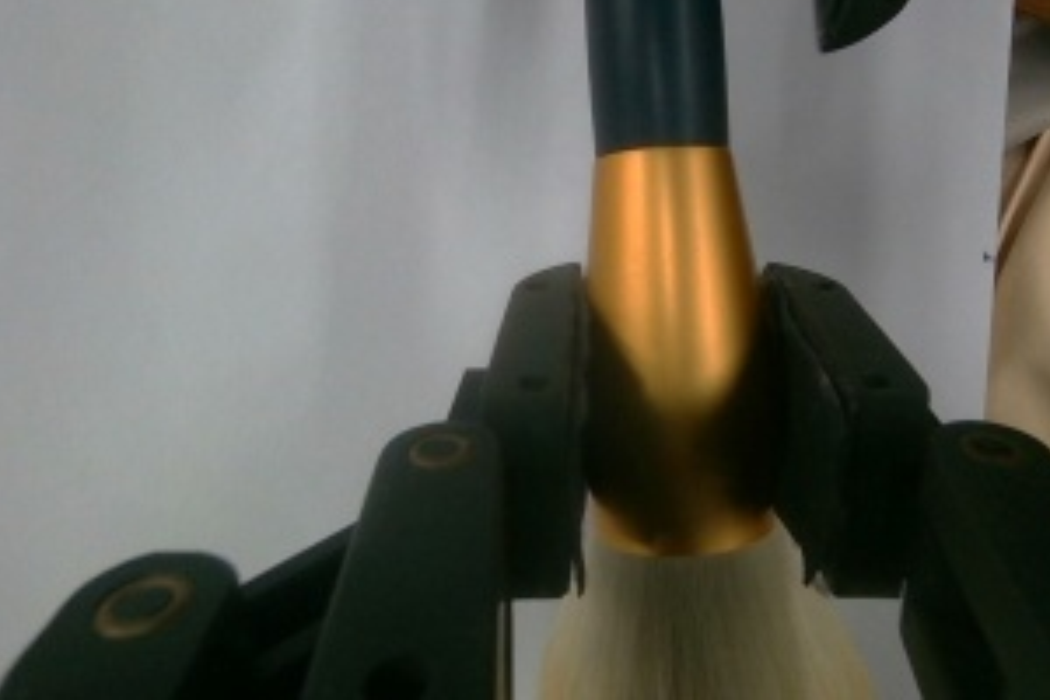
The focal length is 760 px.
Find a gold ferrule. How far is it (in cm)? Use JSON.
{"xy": [677, 428], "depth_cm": 7.3}
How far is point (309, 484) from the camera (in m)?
0.146
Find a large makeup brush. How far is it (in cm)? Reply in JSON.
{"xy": [698, 621], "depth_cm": 7.2}
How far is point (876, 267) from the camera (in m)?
0.170
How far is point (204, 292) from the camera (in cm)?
14.7
